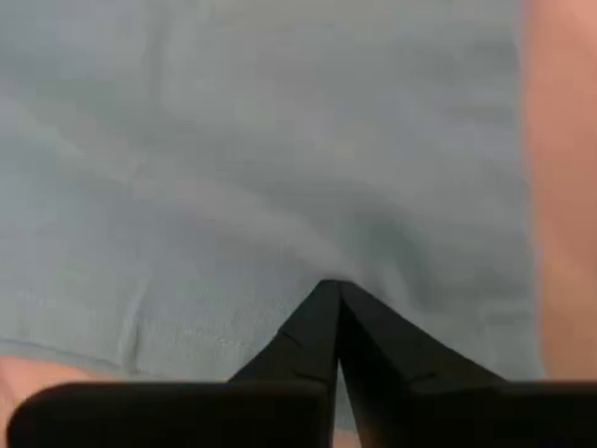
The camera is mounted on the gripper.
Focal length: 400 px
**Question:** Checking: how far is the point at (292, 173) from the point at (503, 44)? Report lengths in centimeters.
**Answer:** Approx. 6.5 centimetres

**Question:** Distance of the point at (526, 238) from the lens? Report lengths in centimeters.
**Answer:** Approx. 10.0 centimetres

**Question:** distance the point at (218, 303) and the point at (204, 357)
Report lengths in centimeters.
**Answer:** Approx. 1.5 centimetres

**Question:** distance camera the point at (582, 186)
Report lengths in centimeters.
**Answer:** Approx. 9.9 centimetres

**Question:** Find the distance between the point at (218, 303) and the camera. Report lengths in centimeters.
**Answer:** Approx. 11.2 centimetres

